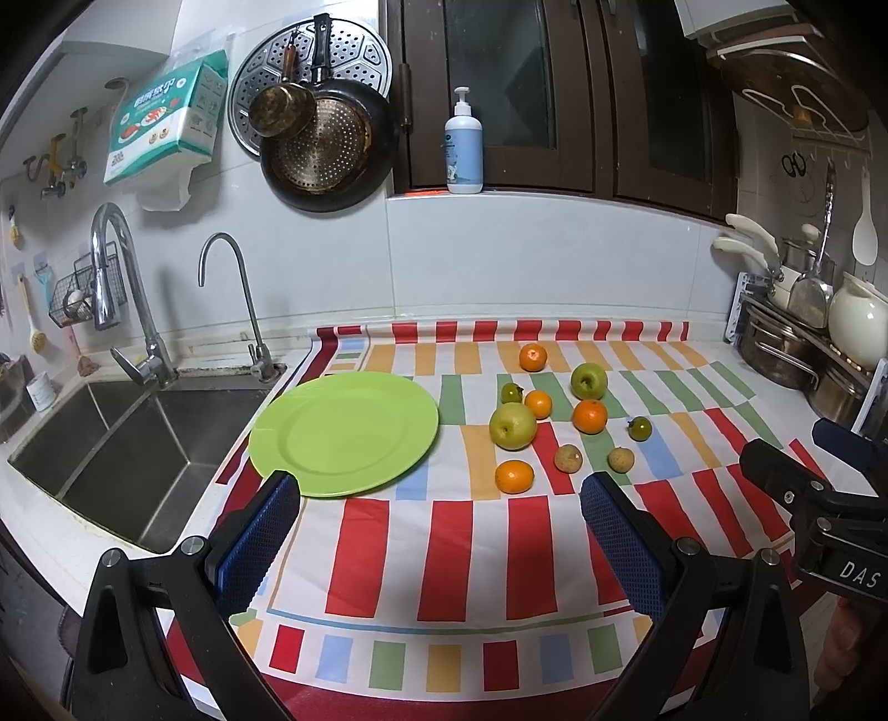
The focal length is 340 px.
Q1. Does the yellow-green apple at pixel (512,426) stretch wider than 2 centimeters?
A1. Yes

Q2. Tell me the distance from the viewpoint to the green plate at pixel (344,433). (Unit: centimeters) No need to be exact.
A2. 38

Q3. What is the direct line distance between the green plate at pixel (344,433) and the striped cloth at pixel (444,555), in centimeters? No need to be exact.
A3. 19

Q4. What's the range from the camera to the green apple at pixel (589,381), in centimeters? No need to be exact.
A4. 40

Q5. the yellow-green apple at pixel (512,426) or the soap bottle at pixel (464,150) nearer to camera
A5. yellow-green apple

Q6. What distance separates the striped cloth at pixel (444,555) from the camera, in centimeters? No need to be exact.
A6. 24

